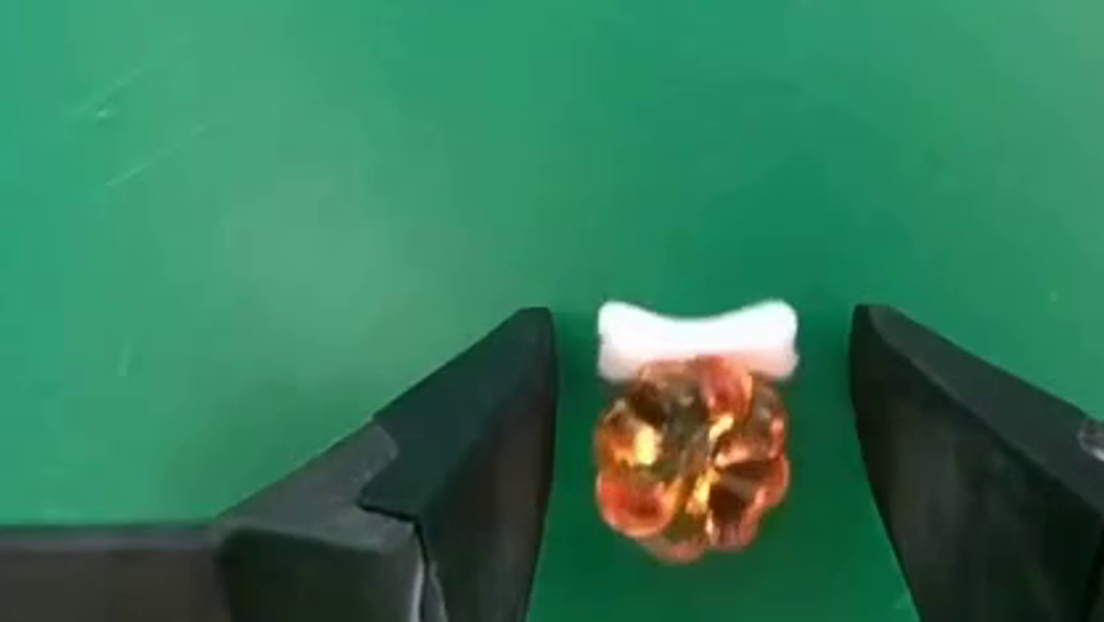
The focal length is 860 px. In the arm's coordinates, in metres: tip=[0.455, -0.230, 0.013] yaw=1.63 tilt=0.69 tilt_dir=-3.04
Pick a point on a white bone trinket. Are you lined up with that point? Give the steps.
White bone trinket: at (694, 334)
Spot straight below the gripper: (701, 354)
Error right in the image ≈ -0.002 m
Error up in the image ≈ 0.001 m
Image right, in the arm's axes = (cos(yaw), sin(yaw)) = (cos(1.63), sin(1.63)) = (-0.059, 0.998)
Image up, in the arm's axes = (-sin(yaw), cos(yaw)) = (-0.998, -0.059)
Move = error right × image right + error up × image up = -0.002 × (-0.059, 0.998) + 0.001 × (-0.998, -0.059) = (-0.001, -0.002) m
New position = tip + move = (0.455, -0.230) + (-0.001, -0.002) = (0.454, -0.232) m
Distance to move = √((-0.001)² + (-0.002)²) = 0.002 m
Lined up (within 0.02 m)? 0.002 < 0.02, so yes
